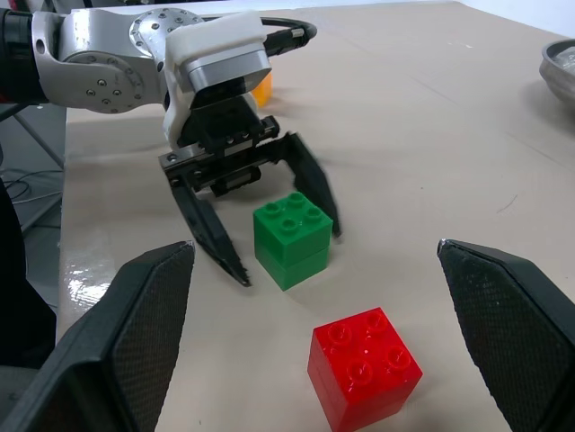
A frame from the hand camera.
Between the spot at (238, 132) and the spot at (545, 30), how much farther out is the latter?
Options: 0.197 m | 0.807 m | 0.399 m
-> 0.399 m
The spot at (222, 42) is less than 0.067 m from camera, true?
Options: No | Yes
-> No
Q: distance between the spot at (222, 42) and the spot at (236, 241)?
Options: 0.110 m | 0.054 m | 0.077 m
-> 0.110 m
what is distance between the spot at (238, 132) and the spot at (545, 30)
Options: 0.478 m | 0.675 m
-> 0.675 m
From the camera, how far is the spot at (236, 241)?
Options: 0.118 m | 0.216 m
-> 0.216 m
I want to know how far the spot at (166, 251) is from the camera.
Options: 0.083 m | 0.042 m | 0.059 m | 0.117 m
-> 0.083 m
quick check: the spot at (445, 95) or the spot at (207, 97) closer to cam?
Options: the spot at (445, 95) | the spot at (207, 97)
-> the spot at (207, 97)
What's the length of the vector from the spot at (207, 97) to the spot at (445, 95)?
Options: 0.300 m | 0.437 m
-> 0.300 m
